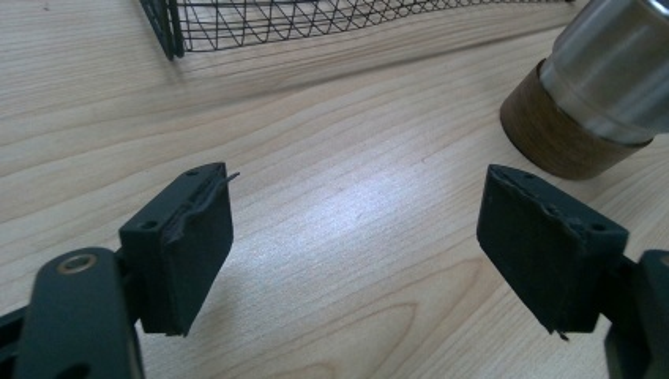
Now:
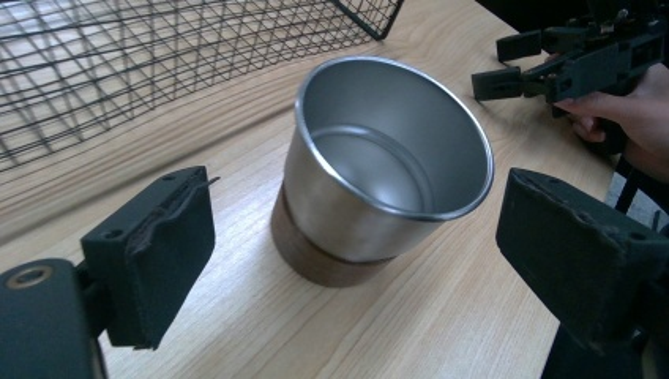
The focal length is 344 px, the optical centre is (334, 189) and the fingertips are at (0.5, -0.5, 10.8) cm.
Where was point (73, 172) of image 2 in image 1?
[352, 50]
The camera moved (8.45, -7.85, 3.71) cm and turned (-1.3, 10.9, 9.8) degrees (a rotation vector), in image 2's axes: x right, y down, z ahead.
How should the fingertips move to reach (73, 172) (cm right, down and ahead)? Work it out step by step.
Match in image 1: (352, 50)
Lens distortion: small
With the camera's turn undone = (352, 50) rotated by (1.3, -10.9, -9.8) degrees = (261, 43)
Disparity in x = 261 - 73 = 188 px
Pixels from centre = 261 - 334 = -73 px
Depth = (focal length * move right - pixels from centre * move ahead) / disparity = (344 * 8.45 - (-73) * 3.71) / 188 = (2906.8 - (-270.83)) / 188 = 3177.63 / 188 = 16.9 cm
Right of the camera ~ -13.0 cm
Down from the camera ~ -0.8 cm
Offset = (right, down, depth) - fingertips = (-13.0, -0.8, 16.9) - (0.5, -0.5, 10.8) = (-13.5, -0.3, 6.1) cm
Between the fingers? no
